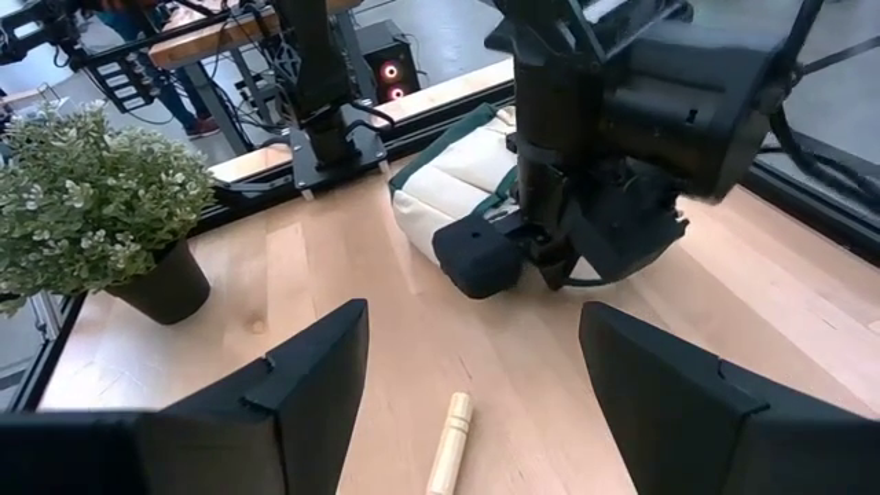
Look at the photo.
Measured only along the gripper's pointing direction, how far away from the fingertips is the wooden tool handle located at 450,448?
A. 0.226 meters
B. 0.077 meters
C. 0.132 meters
C.
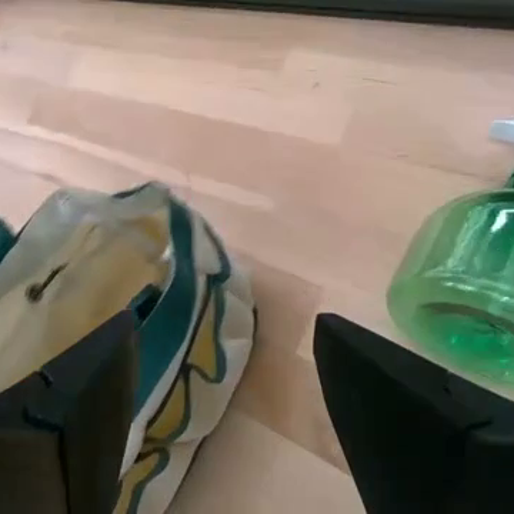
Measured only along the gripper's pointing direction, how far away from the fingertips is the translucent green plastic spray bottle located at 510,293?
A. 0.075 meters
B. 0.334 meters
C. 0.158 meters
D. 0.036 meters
A.
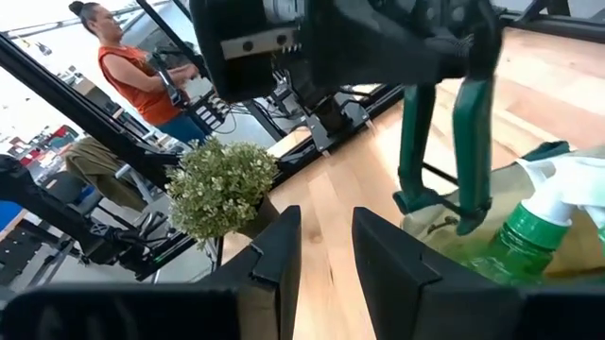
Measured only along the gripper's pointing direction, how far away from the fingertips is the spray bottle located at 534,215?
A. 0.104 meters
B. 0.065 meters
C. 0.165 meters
B.
